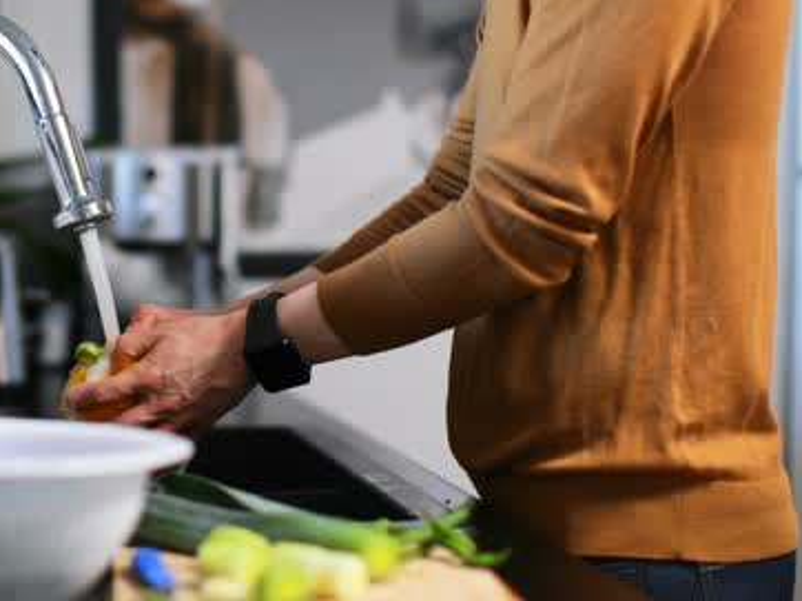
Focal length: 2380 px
At what distance from the camera does the sweater sleeve located at (419, 196) appear? Tell me briefly.
Answer: About 1.82 meters from the camera.
Determine the additional camera distance of the surface at (74, 21) over the surface at (599, 406). Tell me briefly.
Answer: Around 1.54 meters deeper.
What depth does the camera see the wristwatch located at (271, 349) at? Tell me briefly.
Answer: 1.55 meters from the camera.
depth of the green vegetable located at (302, 533)
Tell me briefly.
Answer: Estimated at 1.35 meters.
Where along the depth axis is the surface at (628, 16), counting from the camera? Tell me briefly.
Answer: Estimated at 1.44 meters.
Tell me the distance from the camera to the surface at (140, 362). Answer in a sentence.
Answer: It's 1.56 meters away.
